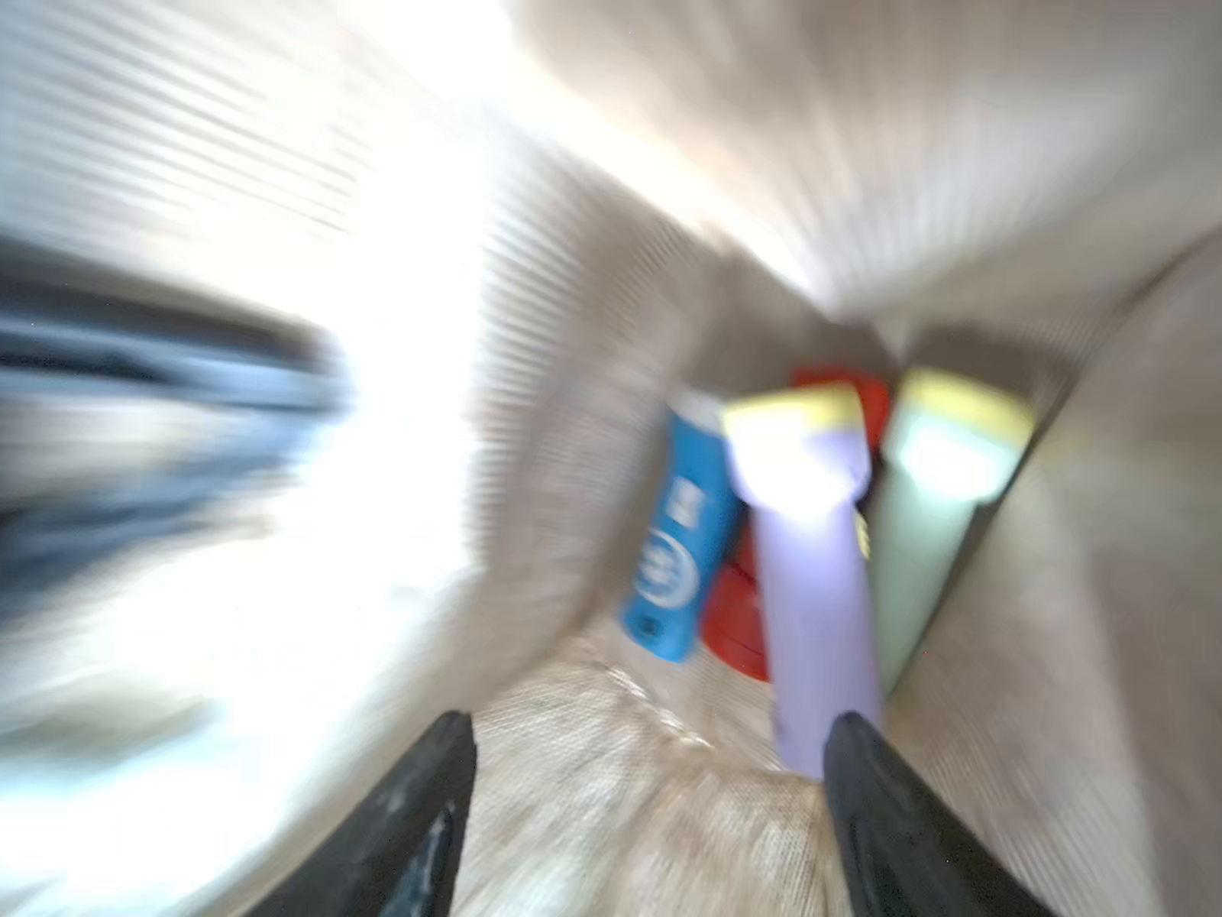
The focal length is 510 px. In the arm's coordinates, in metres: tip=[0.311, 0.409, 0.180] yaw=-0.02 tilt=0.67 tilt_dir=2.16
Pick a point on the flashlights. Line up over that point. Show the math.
Flashlights: pixel (809, 571)
Where the gripper would land: (766, 631)
Gap right in the picture ≈ 0.016 m
Gap up in the picture ≈ 0.020 m
Picture right, in the arm's axes = (cos(yaw), sin(yaw)) = (cos(-0.02), sin(-0.02)) = (1.000, -0.020)
Picture up, in the arm's axes = (-sin(yaw), cos(yaw)) = (0.020, 1.000)
Move = gap right × picture right + gap up × picture up = 0.016 × (1.000, -0.020) + 0.020 × (0.020, 1.000) = (0.016, 0.020) m
New position = tip + move = (0.311, 0.409) + (0.016, 0.020) = (0.327, 0.429) m
Distance to move = √(0.016² + 0.020²) = 0.026 m
Lined up to begin with (within 0.02 m)? 0.026 ≥ 0.02, so no
